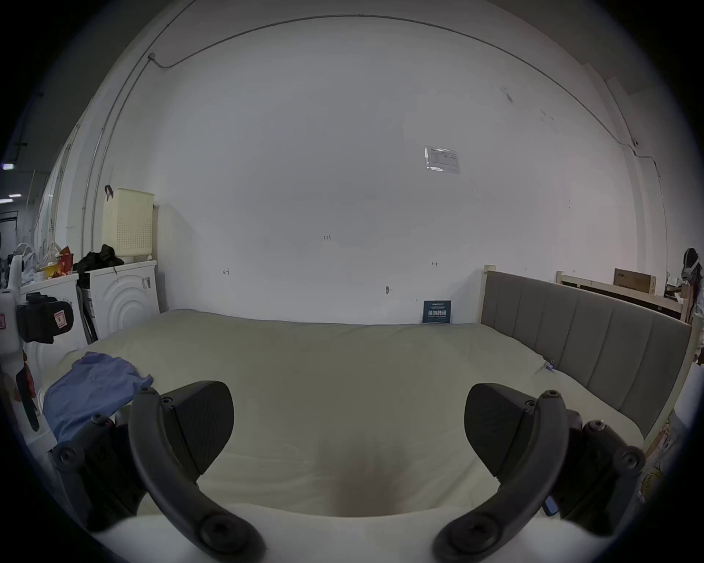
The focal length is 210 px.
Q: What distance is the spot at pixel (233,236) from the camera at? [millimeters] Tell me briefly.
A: The depth of the spot at pixel (233,236) is 1101mm.
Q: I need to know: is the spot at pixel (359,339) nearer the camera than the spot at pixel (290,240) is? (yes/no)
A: Yes
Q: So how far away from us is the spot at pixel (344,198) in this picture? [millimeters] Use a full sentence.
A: The distance from the camera to the spot at pixel (344,198) comes out to 1074mm.
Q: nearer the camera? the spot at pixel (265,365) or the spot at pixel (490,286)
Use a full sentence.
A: Depth-wise, of the spot at pixel (265,365) and the spot at pixel (490,286), the nearer is the spot at pixel (265,365).
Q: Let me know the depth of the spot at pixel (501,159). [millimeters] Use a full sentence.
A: Seen from the camera, the spot at pixel (501,159) lies at a depth of 1017mm.
